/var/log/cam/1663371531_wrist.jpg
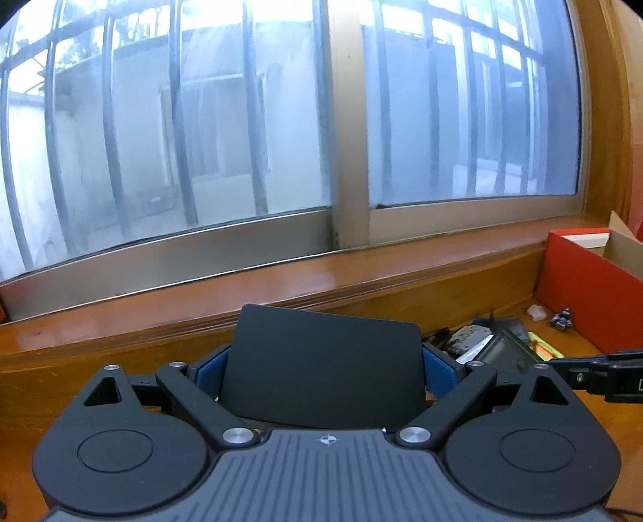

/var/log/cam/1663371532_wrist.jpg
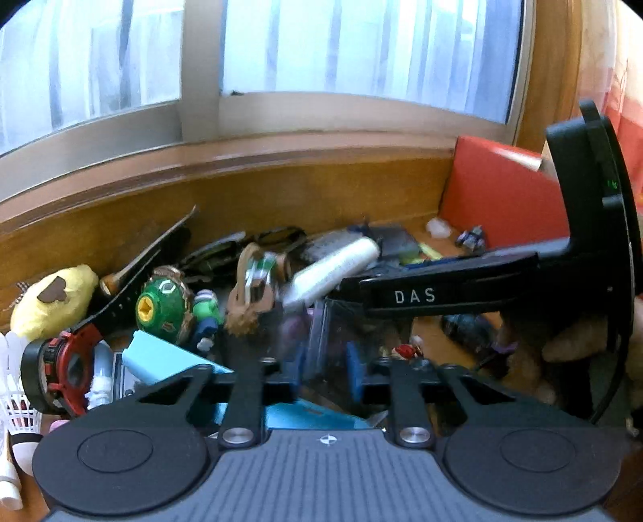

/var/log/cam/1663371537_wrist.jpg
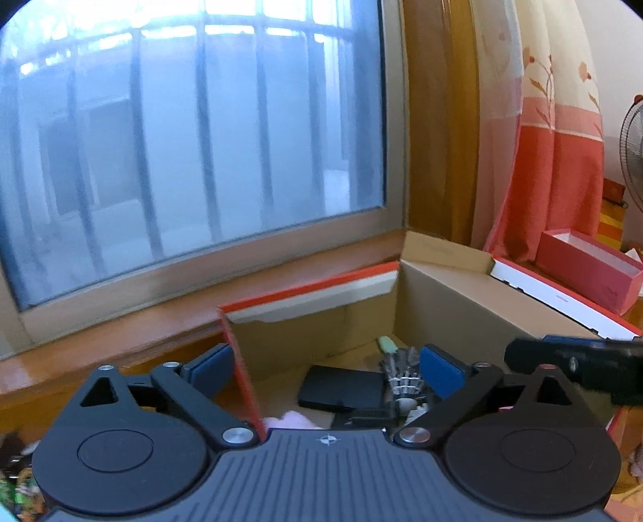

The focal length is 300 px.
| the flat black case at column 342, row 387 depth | 34.2 cm |
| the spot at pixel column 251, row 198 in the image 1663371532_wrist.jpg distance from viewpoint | 25.6 cm |
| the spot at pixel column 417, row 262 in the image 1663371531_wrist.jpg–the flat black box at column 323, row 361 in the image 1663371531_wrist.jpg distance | 26.4 cm |
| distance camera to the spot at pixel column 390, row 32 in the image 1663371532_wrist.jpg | 34.9 cm |
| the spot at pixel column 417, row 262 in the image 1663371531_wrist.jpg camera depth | 35.9 cm |
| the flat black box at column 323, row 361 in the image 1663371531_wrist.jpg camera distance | 12.5 cm |
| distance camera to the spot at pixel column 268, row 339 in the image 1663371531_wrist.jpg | 12.9 cm |
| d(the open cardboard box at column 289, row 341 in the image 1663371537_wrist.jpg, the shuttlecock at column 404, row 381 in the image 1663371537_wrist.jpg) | 14.4 cm |
